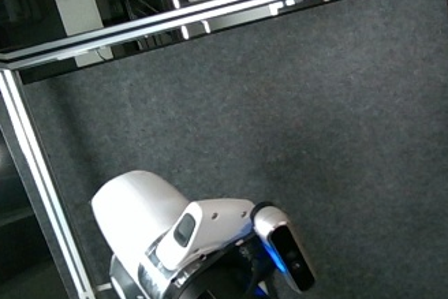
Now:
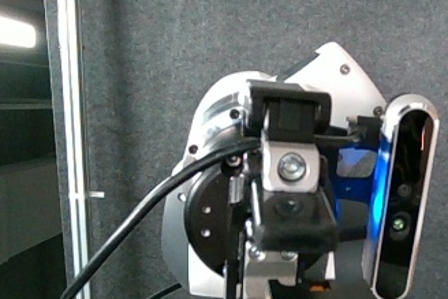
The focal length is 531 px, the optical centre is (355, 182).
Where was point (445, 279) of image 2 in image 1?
out of view
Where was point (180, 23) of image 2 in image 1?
[132, 106]
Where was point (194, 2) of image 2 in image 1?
[138, 82]
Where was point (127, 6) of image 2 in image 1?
[77, 105]
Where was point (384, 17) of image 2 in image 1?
[316, 41]
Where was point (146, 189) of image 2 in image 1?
hidden
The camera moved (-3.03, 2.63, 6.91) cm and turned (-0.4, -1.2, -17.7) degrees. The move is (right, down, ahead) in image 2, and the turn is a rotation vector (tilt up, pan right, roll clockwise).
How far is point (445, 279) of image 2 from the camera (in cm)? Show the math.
Same point in image 1: out of view, so can't triangulate
Estimated depth ≈ 151.2 cm
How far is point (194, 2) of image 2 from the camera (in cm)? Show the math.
Same point in image 1: (138, 82)
Lens distortion: small
Without the rotation = (138, 82) rotated by (0.4, 1.2, 17.7) degrees = (191, 20)
Shift in y = 20 - 2 = 18 px
Pixels from centre = 20 - 182 = -162 px
Depth = (focal length * move down - pixels from centre * move ahead) / shift = (531 * 2.63 - (-162) * 6.91) / 18 = (1396.53 - (-1119.42)) / 18 = 2515.95 / 18 = 139.8 cm
